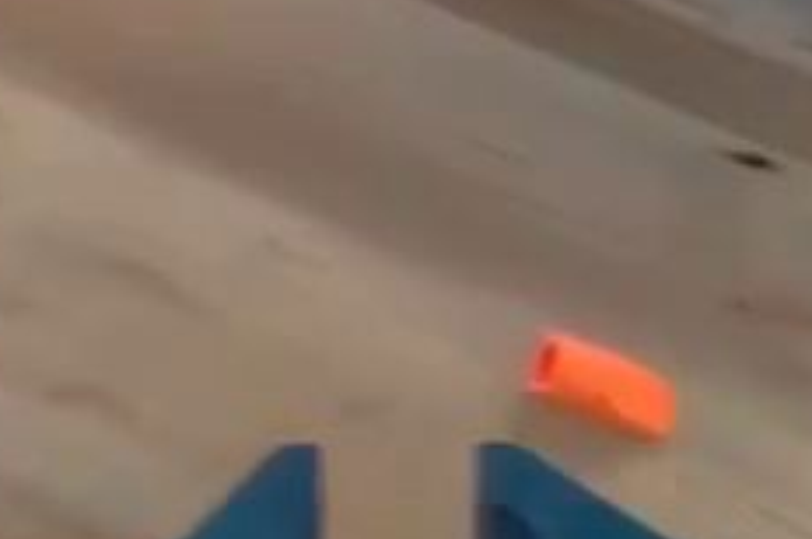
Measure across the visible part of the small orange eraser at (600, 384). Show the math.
Real size ~ 2.4 cm
Edges: (532, 355), (673, 416)
Size in the image = sqrt((673 - 532)**2 + (416 - 355)**2) = 154 px
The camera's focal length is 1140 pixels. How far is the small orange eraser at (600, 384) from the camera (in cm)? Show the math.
Distance from the camera = focal length * real size / size in the image = 1140 * 2.4 / 154 = 17.8 cm
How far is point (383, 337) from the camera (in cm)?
18.3
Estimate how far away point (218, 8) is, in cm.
19.6
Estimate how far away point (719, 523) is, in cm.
17.7
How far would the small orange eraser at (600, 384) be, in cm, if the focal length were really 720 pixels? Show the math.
Distance from the camera = focal length * real size / size in the image = 720 * 2.4 / 154 = 11.2 cm
